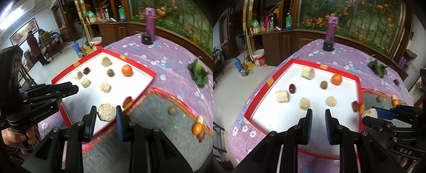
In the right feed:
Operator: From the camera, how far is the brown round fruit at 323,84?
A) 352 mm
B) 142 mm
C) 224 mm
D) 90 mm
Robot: C
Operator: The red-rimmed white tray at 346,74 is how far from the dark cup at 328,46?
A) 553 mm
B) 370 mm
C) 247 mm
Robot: C
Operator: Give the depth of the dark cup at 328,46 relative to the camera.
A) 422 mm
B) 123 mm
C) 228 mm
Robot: A
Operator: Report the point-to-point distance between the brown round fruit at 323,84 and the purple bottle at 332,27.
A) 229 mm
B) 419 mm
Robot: B
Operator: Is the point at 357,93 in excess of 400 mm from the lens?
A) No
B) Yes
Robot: A
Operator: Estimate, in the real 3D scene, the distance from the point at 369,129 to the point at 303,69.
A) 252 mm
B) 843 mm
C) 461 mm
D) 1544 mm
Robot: A
